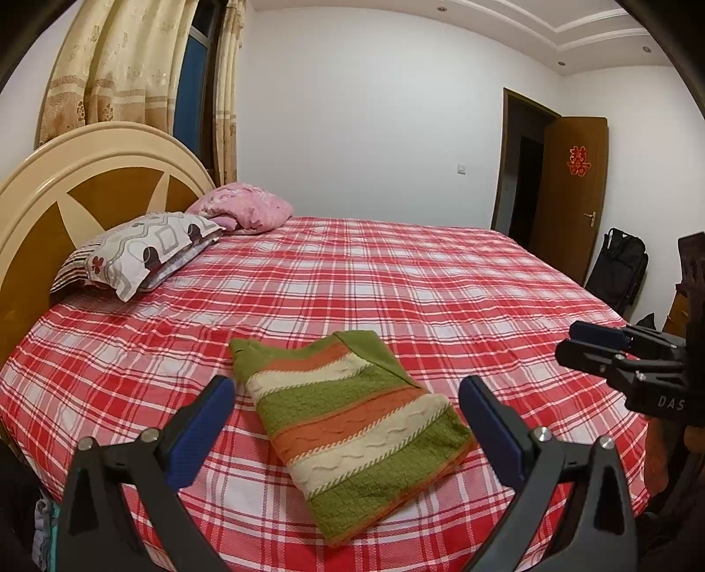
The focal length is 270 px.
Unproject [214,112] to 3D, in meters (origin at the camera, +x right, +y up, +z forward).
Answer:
(-0.840, 1.209, 1.270)

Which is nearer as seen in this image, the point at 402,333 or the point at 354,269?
the point at 402,333

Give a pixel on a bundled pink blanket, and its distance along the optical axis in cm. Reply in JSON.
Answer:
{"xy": [245, 211], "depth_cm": 108.6}

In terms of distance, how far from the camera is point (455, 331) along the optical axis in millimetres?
532

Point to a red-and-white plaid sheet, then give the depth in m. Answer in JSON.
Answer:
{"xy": [397, 282], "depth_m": 0.719}

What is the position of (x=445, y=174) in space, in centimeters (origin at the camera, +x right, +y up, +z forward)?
(92.6, 116.0, 216.3)

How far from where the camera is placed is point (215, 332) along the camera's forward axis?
0.452 m

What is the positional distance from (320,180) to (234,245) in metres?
1.373

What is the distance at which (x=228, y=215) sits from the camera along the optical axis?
3.472ft

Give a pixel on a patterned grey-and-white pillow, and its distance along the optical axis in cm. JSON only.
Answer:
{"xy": [146, 249], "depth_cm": 52.7}

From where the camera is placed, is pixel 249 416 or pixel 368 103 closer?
pixel 249 416

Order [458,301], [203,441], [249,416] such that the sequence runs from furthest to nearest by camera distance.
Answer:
[458,301]
[249,416]
[203,441]

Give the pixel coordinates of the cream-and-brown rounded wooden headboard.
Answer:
[79, 194]

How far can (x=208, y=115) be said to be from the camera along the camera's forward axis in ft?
4.215

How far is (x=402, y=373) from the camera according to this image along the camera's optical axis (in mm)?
339

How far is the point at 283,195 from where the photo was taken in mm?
2017

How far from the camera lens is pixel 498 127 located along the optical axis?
1.926 m

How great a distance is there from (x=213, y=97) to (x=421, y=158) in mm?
1757

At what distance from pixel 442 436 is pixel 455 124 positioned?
8.502ft

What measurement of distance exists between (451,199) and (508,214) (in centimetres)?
240.5
